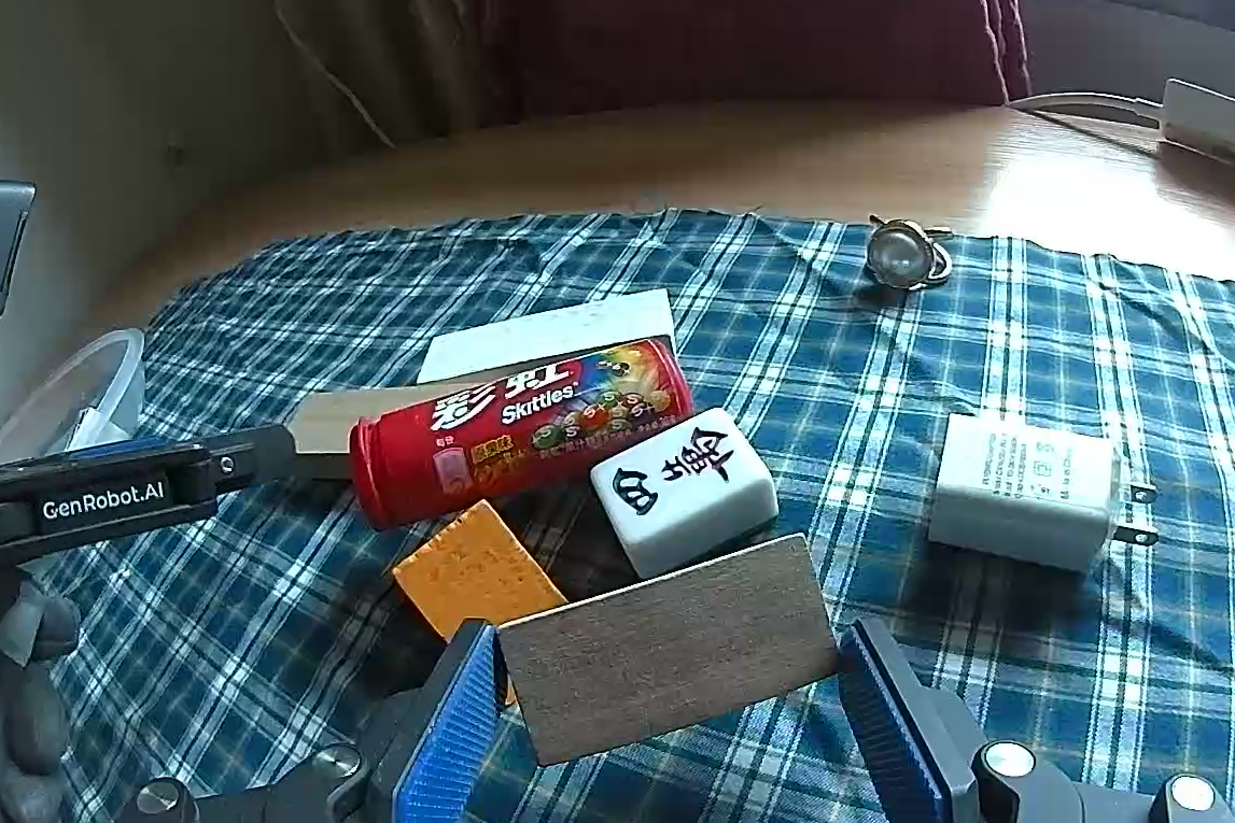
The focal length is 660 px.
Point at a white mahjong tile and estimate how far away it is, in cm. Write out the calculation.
Location: (683, 492)
Opposite edges: (612, 530), (760, 456)
Size in pixels = √((760 − 612)² + (530 − 456)²) = 165 px
Real size ≈ 3.9 cm
Distance from the camera = focal length × real size / size in pixels = 660 × 3.9 / 165 = 15.6 cm
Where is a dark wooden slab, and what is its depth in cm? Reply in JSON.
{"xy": [670, 644], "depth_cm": 11.3}
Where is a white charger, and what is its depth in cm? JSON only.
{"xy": [1020, 492], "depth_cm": 13.4}
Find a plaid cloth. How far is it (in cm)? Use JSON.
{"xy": [1160, 669], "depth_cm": 11.7}
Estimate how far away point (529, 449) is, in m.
0.163
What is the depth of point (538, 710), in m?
0.109
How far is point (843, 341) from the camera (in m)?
0.213
